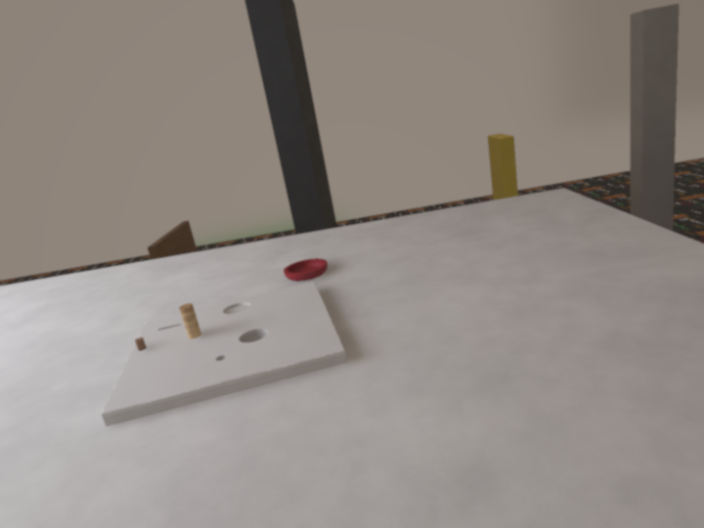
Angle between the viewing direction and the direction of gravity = 72°
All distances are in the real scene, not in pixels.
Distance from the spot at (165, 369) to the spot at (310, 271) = 20.9 centimetres
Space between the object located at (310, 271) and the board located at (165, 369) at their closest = 3.3 centimetres
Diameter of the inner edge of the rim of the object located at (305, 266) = 4.3 centimetres
